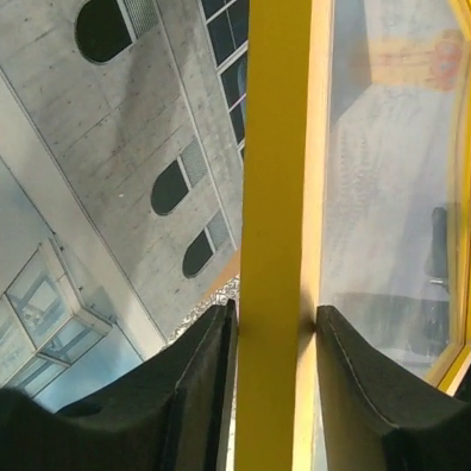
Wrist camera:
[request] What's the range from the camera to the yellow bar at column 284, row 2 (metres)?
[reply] Estimated at 0.126m.
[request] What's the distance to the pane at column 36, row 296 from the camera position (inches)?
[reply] Looks like 5.8in.
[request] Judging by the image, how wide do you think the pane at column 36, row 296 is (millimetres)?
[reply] roughly 13mm
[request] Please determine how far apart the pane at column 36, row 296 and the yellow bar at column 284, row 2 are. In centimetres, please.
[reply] Best guess: 10.5cm.
